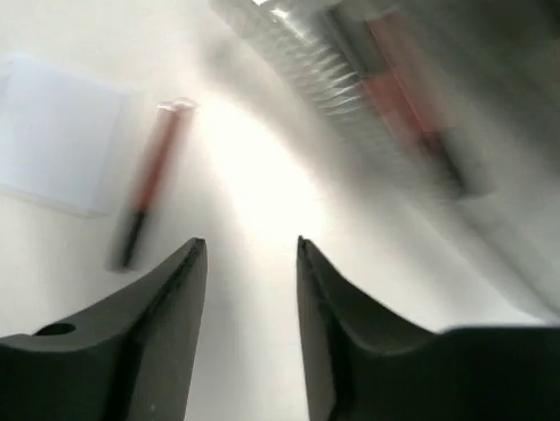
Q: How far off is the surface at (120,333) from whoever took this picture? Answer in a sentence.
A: The camera's distance to the surface at (120,333) comes out to 71 mm.
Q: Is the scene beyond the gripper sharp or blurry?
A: Blurry
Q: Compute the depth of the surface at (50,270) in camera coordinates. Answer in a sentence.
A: In this image, the depth of the surface at (50,270) is roughly 259 mm.
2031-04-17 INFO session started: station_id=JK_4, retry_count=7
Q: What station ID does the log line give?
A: The log line gives the station ID as JK_4.
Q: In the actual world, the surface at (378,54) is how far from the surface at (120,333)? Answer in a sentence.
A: The real-world distance between the surface at (378,54) and the surface at (120,333) is approximately 243 mm.
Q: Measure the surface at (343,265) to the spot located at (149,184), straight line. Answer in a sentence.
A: The vector from the surface at (343,265) to the spot located at (149,184) has a length of 127 mm.
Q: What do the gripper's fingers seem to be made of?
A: They seem to be made of black plastic or rubber.
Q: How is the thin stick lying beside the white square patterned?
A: Reddish-brown with a black end section
